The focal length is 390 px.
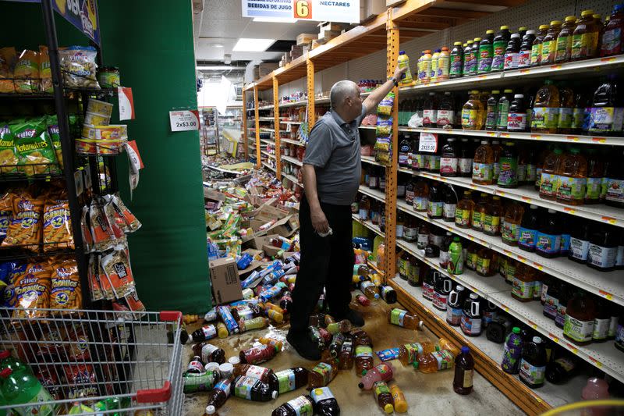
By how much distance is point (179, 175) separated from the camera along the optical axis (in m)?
3.47

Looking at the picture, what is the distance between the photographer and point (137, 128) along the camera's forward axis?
3301 millimetres

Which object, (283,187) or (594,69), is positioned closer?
(594,69)

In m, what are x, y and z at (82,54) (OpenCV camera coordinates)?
(-1.24, -0.83, 2.12)

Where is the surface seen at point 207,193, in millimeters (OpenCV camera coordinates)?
(-1637, -231, 6133)

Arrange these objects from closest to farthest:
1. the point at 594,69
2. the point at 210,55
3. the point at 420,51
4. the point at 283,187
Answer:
the point at 594,69 → the point at 420,51 → the point at 283,187 → the point at 210,55

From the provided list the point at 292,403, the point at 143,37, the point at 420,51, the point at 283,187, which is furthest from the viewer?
the point at 283,187

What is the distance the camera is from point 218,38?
32.1 ft

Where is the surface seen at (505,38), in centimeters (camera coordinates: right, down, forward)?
(131, -114, 266)

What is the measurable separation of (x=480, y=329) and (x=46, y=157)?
3.15 metres

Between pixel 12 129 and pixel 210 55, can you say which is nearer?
pixel 12 129

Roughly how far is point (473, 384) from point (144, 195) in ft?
9.79

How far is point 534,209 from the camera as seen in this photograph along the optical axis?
2604 millimetres

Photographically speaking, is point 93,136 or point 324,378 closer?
point 93,136

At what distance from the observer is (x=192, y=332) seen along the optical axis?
3.51 metres

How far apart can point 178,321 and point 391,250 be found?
2898 millimetres

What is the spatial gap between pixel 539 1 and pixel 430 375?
112 inches

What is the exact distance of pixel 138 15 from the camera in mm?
3146

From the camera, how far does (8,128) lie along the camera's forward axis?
2164 millimetres

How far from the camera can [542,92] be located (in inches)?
94.9

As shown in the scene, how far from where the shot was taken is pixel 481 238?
2.96 meters

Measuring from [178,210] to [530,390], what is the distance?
2.97 meters

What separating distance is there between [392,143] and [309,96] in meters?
2.95
